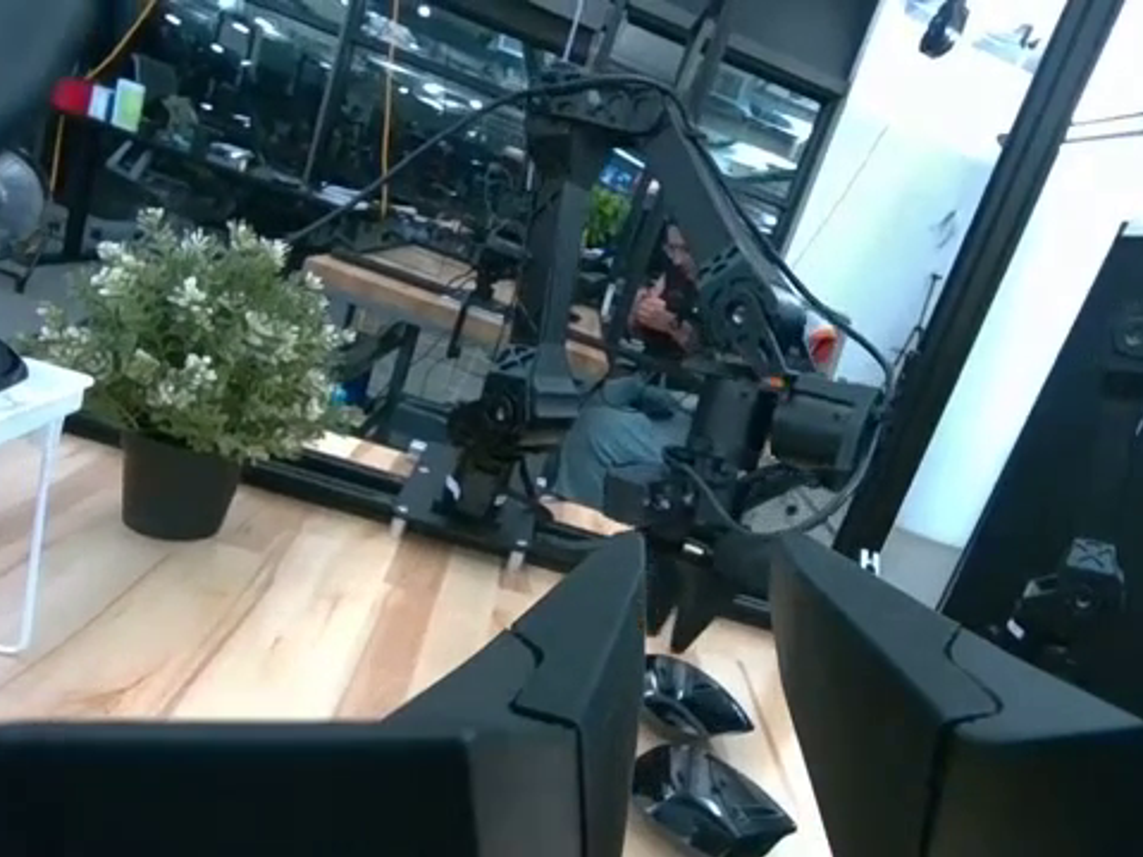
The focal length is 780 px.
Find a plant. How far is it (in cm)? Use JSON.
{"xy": [204, 342], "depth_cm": 48.1}
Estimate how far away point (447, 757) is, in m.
0.035
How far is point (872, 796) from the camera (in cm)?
7.2
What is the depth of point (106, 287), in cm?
46.6
